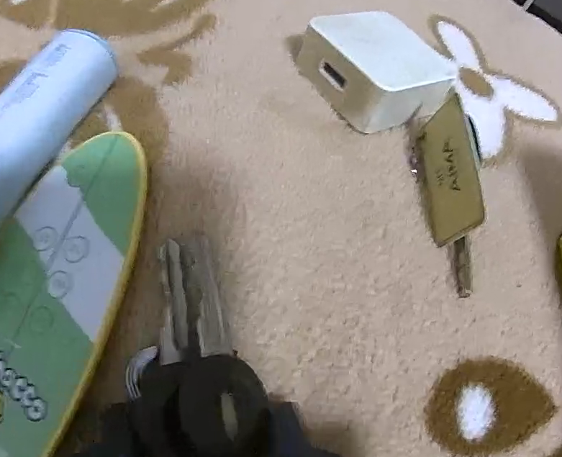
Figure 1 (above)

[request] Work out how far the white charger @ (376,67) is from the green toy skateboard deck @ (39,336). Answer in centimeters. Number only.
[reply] 14.3
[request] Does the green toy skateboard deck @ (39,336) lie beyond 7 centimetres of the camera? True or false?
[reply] True.
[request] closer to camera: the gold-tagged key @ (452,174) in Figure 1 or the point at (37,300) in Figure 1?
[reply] point at (37,300) in Figure 1
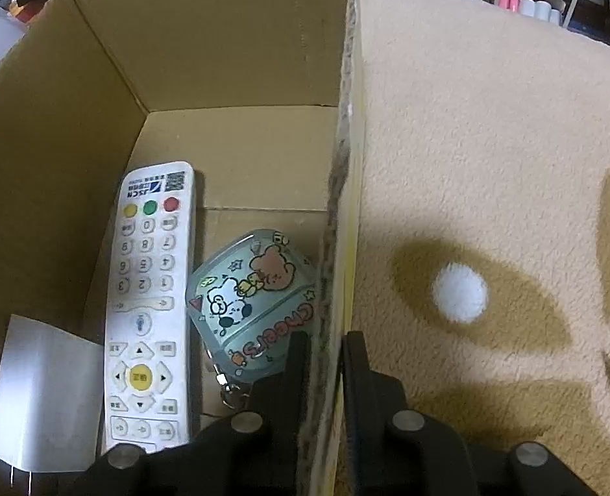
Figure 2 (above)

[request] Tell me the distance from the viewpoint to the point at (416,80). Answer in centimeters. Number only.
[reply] 23.4
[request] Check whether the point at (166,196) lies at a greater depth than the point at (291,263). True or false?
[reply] True.
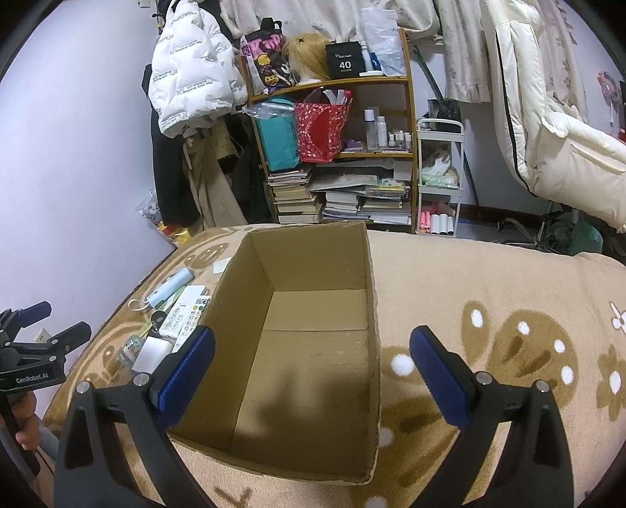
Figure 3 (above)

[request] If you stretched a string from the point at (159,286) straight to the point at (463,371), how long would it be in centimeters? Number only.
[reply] 54.4
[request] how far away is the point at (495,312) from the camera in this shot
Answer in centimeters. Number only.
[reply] 26.1
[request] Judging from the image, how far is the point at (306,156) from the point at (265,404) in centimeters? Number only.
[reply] 92.3
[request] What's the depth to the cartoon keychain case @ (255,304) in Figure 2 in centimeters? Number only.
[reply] 15.4
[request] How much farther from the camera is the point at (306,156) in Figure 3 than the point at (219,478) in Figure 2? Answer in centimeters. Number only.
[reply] 87.8
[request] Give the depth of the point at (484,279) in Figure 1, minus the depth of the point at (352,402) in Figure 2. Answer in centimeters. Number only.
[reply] 6.8
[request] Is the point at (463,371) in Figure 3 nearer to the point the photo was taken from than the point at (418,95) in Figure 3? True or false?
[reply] True.
